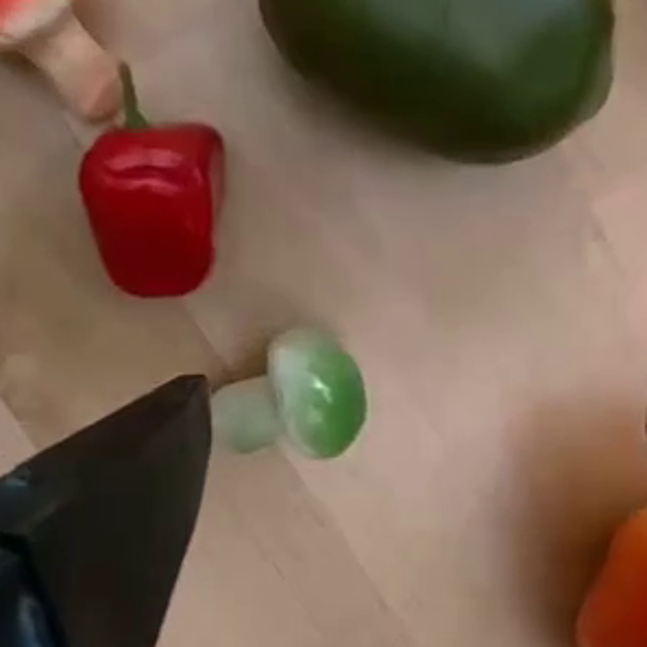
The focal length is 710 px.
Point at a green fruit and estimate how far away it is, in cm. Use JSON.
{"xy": [434, 1], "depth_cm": 12.0}
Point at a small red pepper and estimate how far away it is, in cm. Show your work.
Position in the image: (153, 164)
Edges: (82, 176), (220, 190)
Apparent size = √((220 - 82)² + (190 - 176)²) = 139 px
Actual size ≈ 2.7 cm
Distance from the camera = focal length × actual size / apparent size = 710 × 2.7 / 139 = 13.8 cm
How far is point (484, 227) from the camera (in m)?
0.172
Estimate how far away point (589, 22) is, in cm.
12.6
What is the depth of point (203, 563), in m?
0.176
